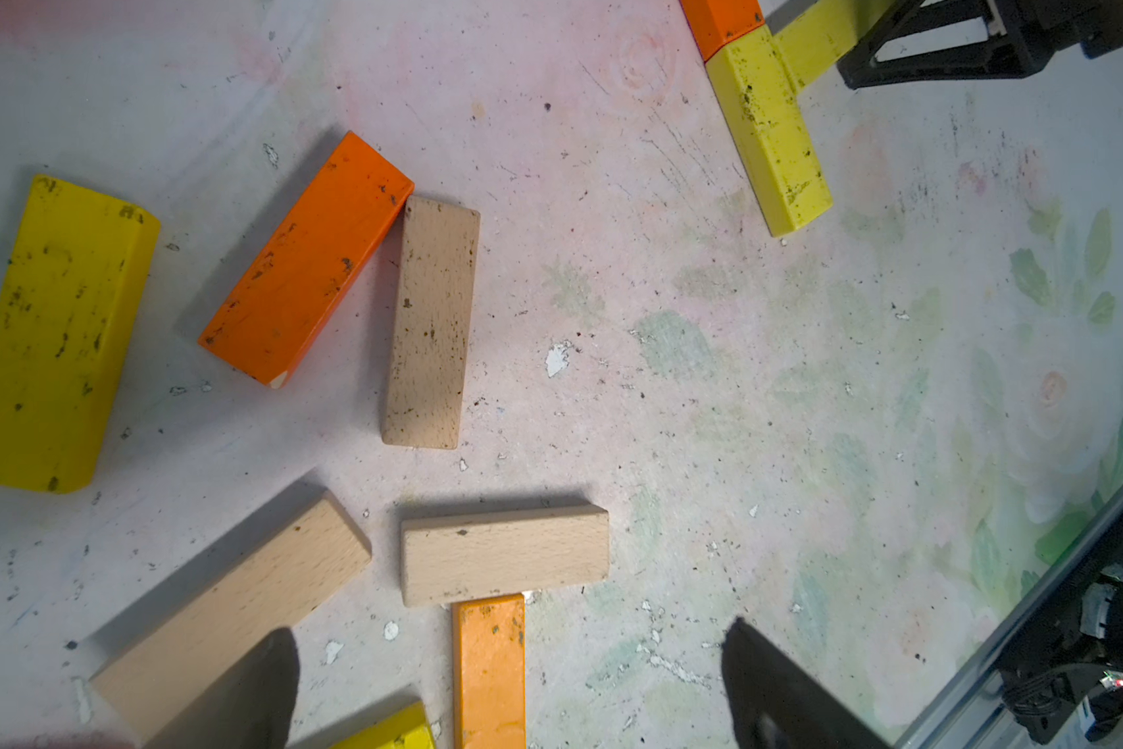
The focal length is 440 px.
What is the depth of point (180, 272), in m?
0.157
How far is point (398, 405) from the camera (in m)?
0.167
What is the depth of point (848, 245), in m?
0.249
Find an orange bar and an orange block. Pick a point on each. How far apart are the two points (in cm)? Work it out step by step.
Orange bar: at (736, 12), depth ≈ 20.5 cm
Orange block: at (262, 330), depth ≈ 15.3 cm
Difference in the image plane ≈ 23.8 cm
Depth difference = 20.5 − 15.3 = 5.2 cm
Distance = √(difference in the image plane² + depth difference²) = √(23.8² + 5.2²) = 24.4 cm
